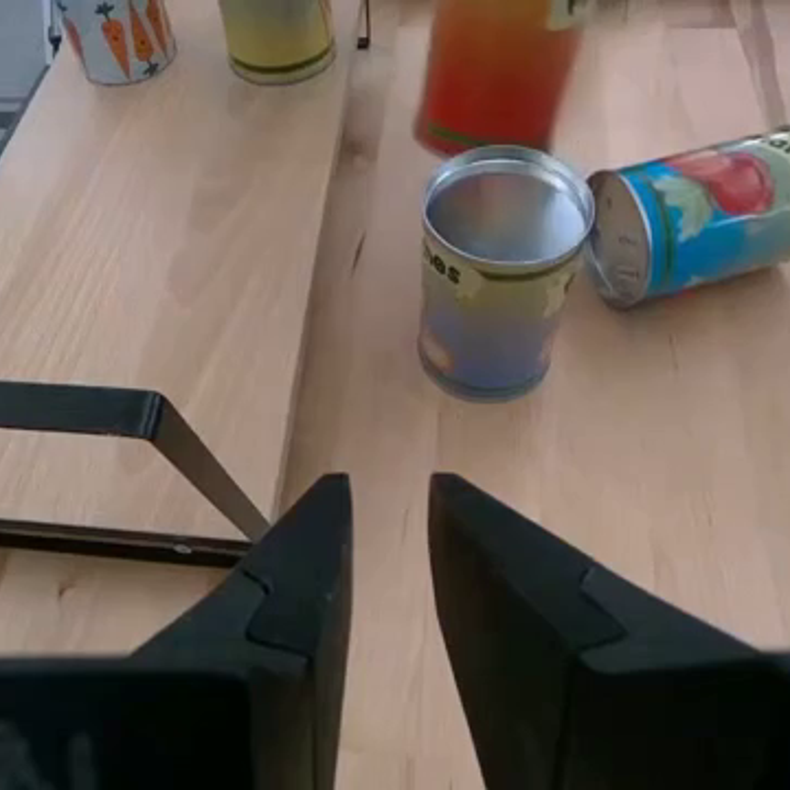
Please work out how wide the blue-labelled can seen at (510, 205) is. 2.4 inches
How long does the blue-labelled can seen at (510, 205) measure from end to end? 4.5 inches
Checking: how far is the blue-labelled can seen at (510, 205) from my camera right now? 11.3 inches
